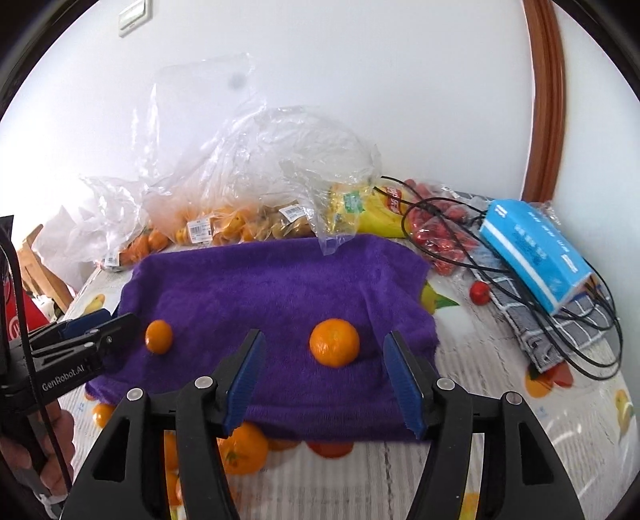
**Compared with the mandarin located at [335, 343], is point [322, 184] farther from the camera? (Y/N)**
Y.

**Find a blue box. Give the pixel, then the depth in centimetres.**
[536, 256], 20 centimetres

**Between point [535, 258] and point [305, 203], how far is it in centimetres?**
28 centimetres.

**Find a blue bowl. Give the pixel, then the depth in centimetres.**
No blue bowl in view.

